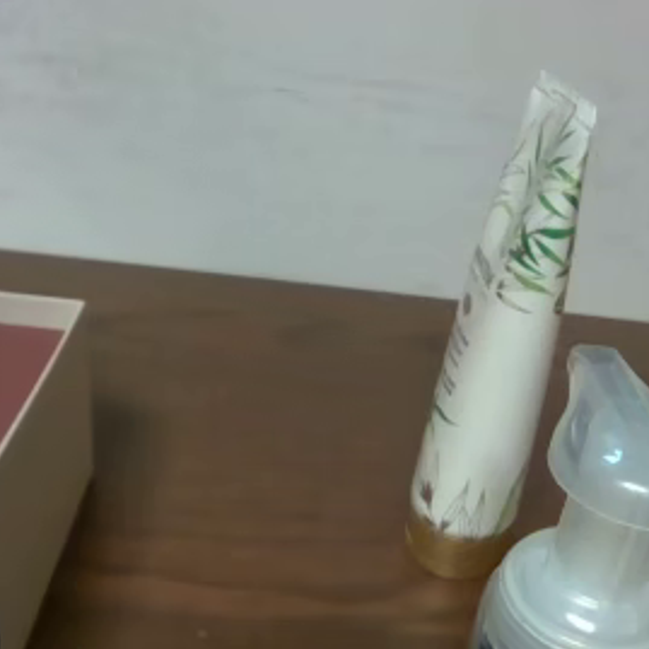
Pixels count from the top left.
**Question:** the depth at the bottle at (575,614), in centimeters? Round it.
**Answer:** ~17 centimeters

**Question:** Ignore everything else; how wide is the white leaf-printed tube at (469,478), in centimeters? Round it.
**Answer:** ~4 centimeters

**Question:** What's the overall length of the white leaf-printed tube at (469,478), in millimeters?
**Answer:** ~207 millimeters

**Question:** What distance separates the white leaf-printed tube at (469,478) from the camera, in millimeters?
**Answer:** ~327 millimeters

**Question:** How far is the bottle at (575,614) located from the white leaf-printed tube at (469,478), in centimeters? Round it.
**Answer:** ~16 centimeters

